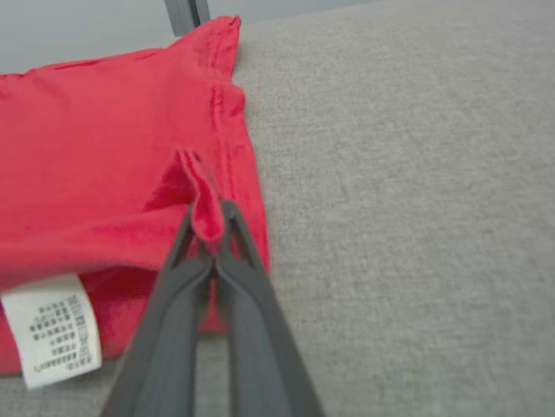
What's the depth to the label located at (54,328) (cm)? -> 10.6 centimeters
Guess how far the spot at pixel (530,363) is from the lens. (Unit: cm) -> 11.6 centimeters
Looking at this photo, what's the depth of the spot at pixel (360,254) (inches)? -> 5.5 inches
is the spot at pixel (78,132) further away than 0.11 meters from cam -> Yes
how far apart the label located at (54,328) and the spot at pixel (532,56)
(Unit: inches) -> 10.3 inches
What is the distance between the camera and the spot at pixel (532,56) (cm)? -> 21.9 centimeters
